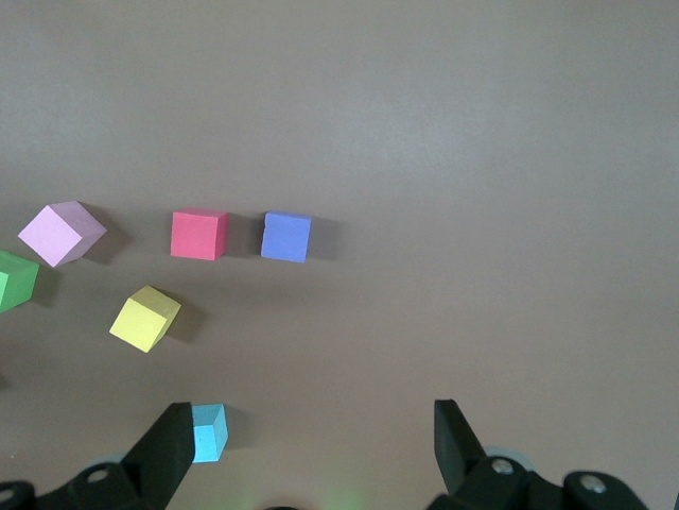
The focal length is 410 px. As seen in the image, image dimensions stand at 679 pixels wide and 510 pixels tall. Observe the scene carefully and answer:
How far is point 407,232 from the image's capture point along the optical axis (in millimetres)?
602

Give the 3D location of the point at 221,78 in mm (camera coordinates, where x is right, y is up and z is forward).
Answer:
(-164, 242, 553)

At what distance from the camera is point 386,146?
57.6 cm

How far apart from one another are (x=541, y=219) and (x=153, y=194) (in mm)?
564

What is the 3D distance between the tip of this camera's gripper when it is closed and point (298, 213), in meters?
0.450

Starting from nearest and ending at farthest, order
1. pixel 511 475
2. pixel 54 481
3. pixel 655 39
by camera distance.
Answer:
pixel 511 475
pixel 655 39
pixel 54 481

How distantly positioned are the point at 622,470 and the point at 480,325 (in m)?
0.372

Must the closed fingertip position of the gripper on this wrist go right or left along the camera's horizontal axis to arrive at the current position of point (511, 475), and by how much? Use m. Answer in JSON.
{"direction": "right", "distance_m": 0.052}

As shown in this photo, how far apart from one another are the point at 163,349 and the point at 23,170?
322 mm

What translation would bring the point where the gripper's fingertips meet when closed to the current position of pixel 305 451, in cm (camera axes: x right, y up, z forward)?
(-5.0, -26.1, 51.1)

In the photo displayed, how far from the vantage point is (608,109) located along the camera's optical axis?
570 mm

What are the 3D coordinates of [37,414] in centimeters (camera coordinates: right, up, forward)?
(-48.8, -25.3, 65.1)

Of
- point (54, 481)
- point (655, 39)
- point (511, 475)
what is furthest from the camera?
point (54, 481)

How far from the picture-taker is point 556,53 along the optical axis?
554 millimetres

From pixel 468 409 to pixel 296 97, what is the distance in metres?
0.547

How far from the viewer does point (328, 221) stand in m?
0.597

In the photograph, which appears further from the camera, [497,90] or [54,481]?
[54,481]

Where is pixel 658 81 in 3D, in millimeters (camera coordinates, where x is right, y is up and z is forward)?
(438, 243, 563)

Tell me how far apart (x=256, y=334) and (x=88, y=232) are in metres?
0.272

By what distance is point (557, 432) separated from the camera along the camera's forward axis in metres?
0.676

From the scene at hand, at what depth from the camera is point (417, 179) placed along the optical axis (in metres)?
0.586

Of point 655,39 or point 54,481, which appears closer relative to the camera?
point 655,39

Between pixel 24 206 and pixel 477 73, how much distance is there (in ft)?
2.187

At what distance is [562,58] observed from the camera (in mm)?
556

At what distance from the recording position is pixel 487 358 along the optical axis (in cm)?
64.5

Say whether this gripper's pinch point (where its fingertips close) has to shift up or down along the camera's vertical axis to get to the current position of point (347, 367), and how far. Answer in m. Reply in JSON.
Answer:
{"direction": "down", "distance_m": 0.113}

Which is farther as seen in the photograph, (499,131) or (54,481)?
(54,481)
